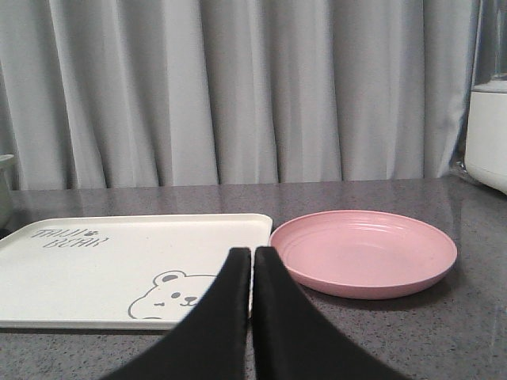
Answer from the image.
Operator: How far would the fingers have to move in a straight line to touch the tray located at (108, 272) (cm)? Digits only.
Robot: 39
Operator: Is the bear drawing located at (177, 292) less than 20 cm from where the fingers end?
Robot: Nope
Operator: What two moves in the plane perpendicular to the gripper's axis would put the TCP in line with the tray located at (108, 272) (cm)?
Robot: left by 17 / down by 20
